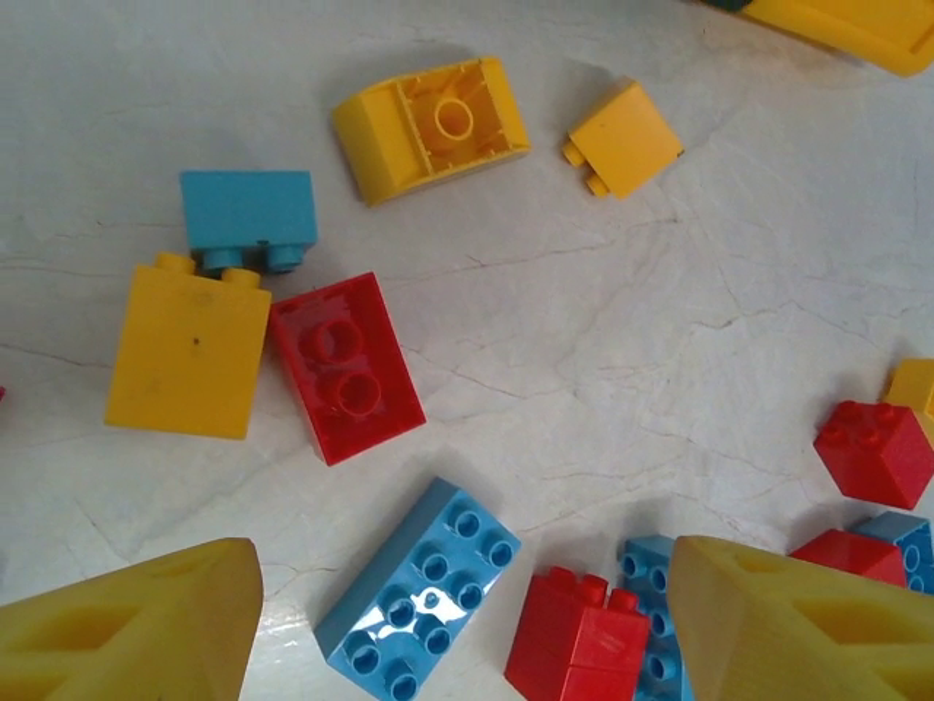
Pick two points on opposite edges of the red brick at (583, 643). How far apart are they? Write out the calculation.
Actual size ≈ 4.4 cm
Edges: (517, 626), (643, 659)
Size in pixels = √((643 - 517)² + (659 - 626)²) = 130 px
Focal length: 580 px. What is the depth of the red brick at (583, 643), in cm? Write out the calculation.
Depth = focal length · actual size / size in pixels = 580 · 4.4 / 130 = 19.6 cm
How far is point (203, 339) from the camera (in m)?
0.14
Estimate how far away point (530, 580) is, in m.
0.21
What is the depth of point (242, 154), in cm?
17.3
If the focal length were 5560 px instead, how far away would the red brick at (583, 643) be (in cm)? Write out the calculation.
Depth = focal length · actual size / size in pixels = 5560 · 4.4 / 130 = 188.2 cm
